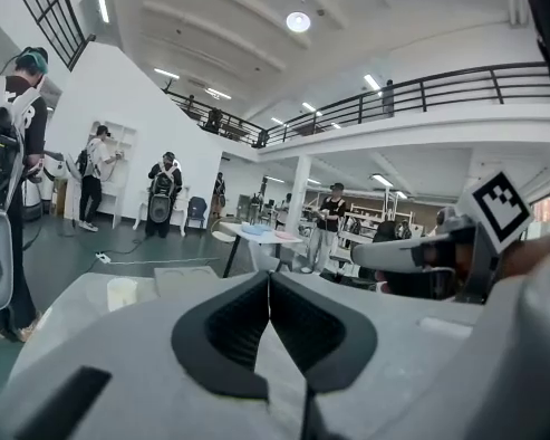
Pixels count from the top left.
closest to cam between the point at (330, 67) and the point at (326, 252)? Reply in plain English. Checking the point at (330, 67) against the point at (326, 252), the one with less depth is the point at (326, 252).
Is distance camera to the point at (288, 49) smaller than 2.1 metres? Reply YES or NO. NO
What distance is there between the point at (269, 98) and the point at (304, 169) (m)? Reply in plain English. As the crow flies, the point at (269, 98) to the point at (304, 169) is 4.40 metres.
